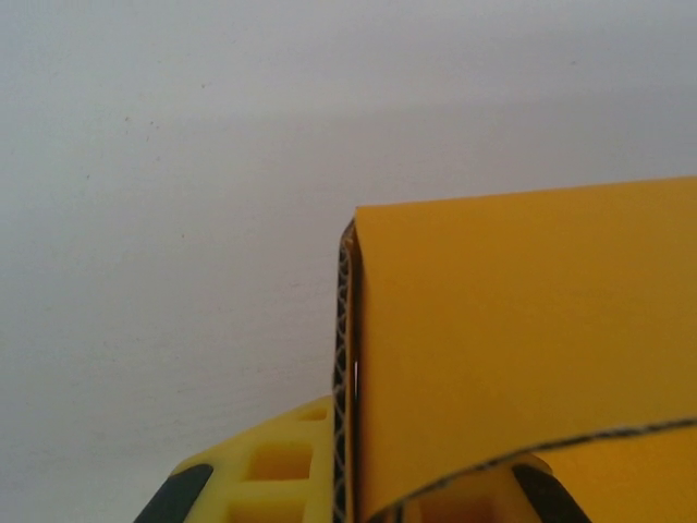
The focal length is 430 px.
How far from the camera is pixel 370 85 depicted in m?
0.20

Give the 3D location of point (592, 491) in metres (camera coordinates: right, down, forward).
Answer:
(0.082, 0.076, 0.139)

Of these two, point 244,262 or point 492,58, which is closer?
point 244,262

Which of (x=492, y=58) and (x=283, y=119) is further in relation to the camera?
(x=492, y=58)

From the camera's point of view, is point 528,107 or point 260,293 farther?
point 528,107

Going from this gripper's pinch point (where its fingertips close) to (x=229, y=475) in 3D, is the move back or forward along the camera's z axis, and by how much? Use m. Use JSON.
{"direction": "back", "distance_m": 0.032}

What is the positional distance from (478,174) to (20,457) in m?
0.20

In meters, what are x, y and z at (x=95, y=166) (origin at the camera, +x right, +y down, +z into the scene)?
(-0.099, -0.038, 0.167)

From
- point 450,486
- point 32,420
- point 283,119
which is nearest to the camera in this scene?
point 450,486

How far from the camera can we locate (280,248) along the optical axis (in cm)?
16.9

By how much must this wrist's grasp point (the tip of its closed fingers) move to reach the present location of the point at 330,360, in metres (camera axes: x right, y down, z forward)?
(-0.007, 0.002, 0.067)

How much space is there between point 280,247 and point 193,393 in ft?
0.20

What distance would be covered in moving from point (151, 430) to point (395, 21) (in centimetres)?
20.8

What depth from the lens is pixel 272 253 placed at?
16.8 cm

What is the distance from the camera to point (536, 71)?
0.21m

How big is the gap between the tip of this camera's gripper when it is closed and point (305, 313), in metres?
0.07

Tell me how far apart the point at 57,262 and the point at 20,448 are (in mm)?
63

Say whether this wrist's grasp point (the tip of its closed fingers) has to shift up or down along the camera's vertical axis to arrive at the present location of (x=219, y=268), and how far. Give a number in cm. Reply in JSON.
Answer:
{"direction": "up", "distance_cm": 3.2}

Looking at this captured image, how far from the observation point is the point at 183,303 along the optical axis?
0.16 metres

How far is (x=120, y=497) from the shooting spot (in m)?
0.14

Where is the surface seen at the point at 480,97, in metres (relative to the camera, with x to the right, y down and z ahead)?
(0.065, -0.078, 0.203)

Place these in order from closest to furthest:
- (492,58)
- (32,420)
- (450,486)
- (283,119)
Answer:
(450,486)
(32,420)
(283,119)
(492,58)

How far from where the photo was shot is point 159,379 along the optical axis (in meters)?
0.15

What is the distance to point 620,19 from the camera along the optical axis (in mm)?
231

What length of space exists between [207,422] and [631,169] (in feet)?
0.72

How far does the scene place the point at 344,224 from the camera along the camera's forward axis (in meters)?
0.18

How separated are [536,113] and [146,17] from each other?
0.19m
